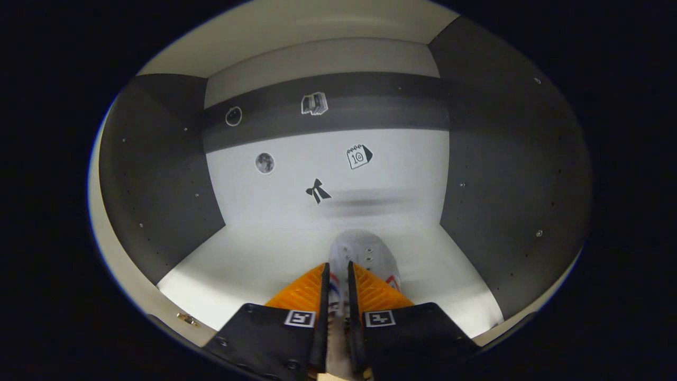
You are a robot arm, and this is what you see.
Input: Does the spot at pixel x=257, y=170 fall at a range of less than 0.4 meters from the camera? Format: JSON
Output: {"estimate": true}
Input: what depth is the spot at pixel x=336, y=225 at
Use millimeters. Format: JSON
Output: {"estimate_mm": 305}
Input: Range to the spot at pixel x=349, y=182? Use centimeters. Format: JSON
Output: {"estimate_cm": 27.2}
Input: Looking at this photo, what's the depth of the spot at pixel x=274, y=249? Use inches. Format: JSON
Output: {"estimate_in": 10.4}
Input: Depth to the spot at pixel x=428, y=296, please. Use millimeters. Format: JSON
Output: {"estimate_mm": 146}
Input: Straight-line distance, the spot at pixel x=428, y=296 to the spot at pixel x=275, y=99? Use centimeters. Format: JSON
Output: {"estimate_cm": 38.7}
